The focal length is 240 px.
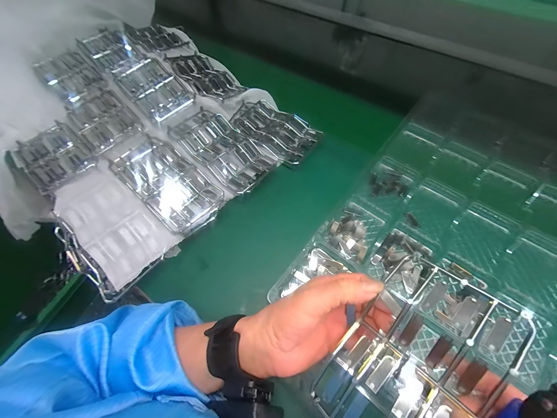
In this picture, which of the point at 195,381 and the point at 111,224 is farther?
the point at 111,224

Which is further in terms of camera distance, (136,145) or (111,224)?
(136,145)

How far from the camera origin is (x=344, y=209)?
1.183ft

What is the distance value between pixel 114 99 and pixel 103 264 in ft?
1.104

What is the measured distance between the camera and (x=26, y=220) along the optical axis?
538 mm

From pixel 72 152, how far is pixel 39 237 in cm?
47.7

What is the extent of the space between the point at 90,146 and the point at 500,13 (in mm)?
1921

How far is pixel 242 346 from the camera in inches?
8.01

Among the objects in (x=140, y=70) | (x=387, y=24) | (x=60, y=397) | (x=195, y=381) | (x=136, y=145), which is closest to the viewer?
(x=60, y=397)

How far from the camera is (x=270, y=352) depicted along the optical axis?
0.196 metres

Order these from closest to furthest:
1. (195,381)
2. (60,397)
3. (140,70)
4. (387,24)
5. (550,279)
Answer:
(60,397) → (195,381) → (550,279) → (140,70) → (387,24)

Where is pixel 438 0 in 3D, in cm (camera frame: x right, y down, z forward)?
(78.2, -102.2, 117.8)

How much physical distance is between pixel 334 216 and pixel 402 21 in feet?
4.918

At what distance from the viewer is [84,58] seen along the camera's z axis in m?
0.572

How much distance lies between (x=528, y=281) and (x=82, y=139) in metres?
0.724

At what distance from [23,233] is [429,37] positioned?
1.982 meters

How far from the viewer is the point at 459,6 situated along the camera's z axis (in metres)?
1.216

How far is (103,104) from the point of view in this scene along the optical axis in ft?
1.527

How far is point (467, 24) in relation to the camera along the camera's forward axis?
1304 mm

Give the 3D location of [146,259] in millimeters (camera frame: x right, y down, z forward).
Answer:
(-167, 64, 305)

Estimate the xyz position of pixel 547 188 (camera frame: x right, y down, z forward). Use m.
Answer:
(0.415, -0.032, 0.371)

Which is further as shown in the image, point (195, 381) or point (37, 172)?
point (37, 172)

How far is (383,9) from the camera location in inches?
47.53
